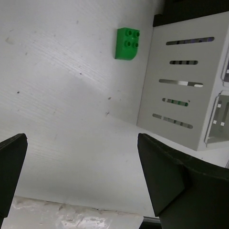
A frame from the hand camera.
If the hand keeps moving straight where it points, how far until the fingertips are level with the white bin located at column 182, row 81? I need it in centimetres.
Around 14.2 centimetres
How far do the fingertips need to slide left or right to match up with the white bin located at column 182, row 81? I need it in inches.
Right: 6.0 inches
